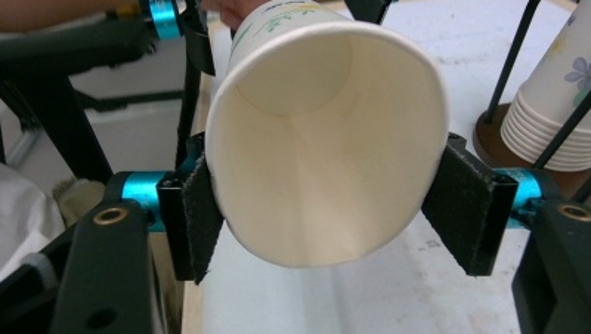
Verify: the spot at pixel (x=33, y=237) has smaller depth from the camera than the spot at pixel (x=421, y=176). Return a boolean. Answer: False
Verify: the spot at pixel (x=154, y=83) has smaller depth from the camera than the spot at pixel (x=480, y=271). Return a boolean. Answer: False
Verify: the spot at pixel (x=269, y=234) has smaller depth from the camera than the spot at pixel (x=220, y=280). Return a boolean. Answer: True
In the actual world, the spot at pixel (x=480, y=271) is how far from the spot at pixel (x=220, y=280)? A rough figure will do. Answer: As the crow flies, the spot at pixel (x=480, y=271) to the spot at pixel (x=220, y=280) is 18 cm.
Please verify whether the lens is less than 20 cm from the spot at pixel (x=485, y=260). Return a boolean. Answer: True
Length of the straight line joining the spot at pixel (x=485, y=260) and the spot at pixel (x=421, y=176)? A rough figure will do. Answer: The segment joining the spot at pixel (x=485, y=260) and the spot at pixel (x=421, y=176) has a length of 3 cm.
